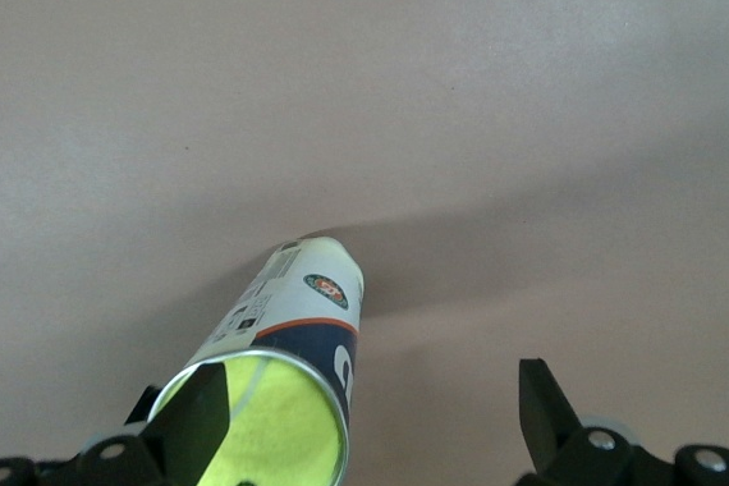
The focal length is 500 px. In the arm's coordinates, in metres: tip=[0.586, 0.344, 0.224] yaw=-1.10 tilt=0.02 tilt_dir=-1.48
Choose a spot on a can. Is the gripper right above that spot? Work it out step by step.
Can: at (285, 339)
Where the gripper would land: (383, 229)
Offset right in the image: about -0.036 m
Offset up in the image: about -0.002 m
Image right, in the arm's axes = (cos(yaw), sin(yaw)) = (cos(-1.10), sin(-1.10)) = (0.454, -0.891)
Image up, in the arm's axes = (-sin(yaw), cos(yaw)) = (0.891, 0.454)
Move = offset right * image right + offset up * image up = -0.036 * (0.454, -0.891) + (-0.002) * (0.891, 0.454) = (-0.018, 0.031) m
Target = tip + move = (0.586, 0.344) + (-0.018, 0.031) = (0.568, 0.375) m
Distance to move = sqrt((-0.018)^2 + 0.031^2) = 0.036 m
Lined up (within 0.02 m)? 0.036 >= 0.02, so no
